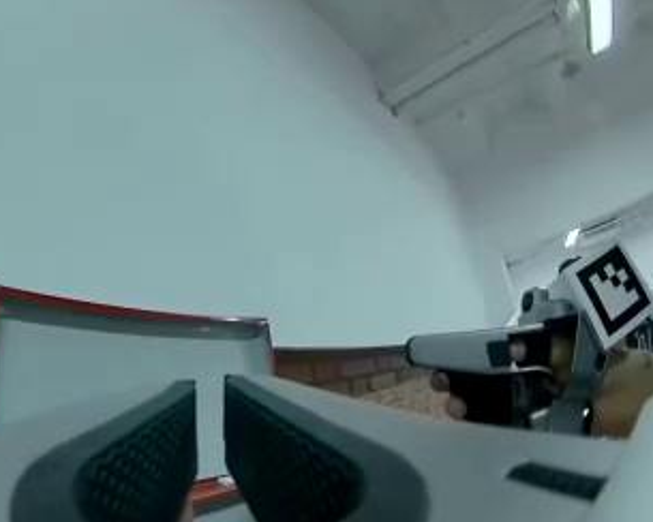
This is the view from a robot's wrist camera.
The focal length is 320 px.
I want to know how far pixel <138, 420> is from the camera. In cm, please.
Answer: 7.2 cm
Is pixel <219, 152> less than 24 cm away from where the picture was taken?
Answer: nope
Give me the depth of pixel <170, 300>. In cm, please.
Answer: 39.1 cm
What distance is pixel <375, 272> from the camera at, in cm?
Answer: 100.6 cm
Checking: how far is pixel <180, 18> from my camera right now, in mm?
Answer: 568 mm
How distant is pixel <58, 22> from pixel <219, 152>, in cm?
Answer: 36.9 cm
